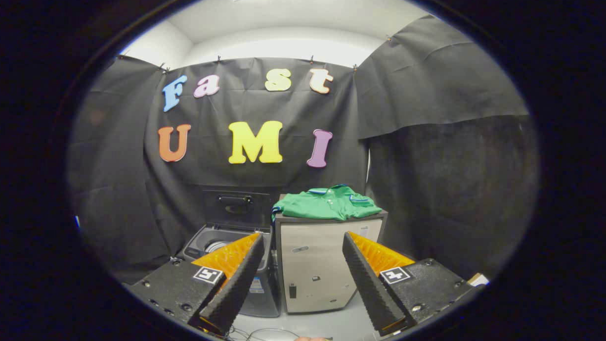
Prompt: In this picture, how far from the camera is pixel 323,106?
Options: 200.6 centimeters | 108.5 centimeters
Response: 108.5 centimeters

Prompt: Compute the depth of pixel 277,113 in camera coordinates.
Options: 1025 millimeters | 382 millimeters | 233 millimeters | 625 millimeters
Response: 1025 millimeters

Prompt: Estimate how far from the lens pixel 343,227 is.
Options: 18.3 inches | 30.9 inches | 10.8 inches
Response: 18.3 inches

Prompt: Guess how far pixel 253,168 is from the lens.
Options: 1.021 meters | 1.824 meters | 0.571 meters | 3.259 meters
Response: 1.021 meters

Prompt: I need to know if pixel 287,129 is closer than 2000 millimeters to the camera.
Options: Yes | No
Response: Yes

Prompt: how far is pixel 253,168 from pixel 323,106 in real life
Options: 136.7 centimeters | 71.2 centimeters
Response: 71.2 centimeters

